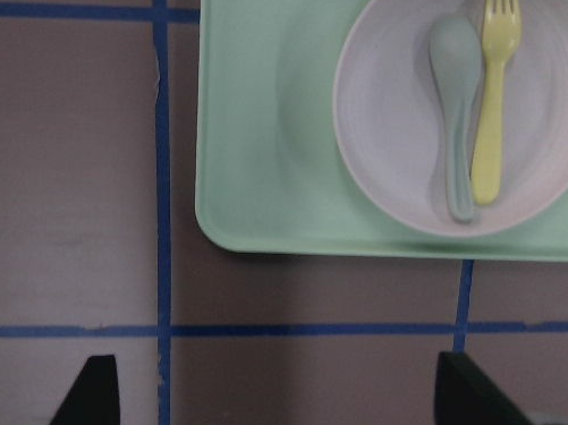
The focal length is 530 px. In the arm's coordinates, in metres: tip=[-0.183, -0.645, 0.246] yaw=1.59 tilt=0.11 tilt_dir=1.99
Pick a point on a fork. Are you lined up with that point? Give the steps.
Fork: pixel (503, 19)
Where the gripper would land: (228, 240)
Gap right in the image ~ 0.192 m
Gap up in the image ~ 0.150 m
Image right, in the arm's axes = (cos(yaw), sin(yaw)) = (cos(1.59), sin(1.59)) = (-0.019, 1.000)
Image up, in the arm's axes = (-sin(yaw), cos(yaw)) = (-1.000, -0.019)
Move = gap right * image right + gap up * image up = 0.192 * (-0.019, 1.000) + 0.150 * (-1.000, -0.019) = (-0.154, 0.189) m
Goal = tip + move = (-0.183, -0.645) + (-0.154, 0.189) = (-0.337, -0.456) m
Distance to move = sqrt((-0.154)**2 + 0.189**2) = 0.244 m
Lined up (within 0.02 m)? 0.244 >= 0.02, so no
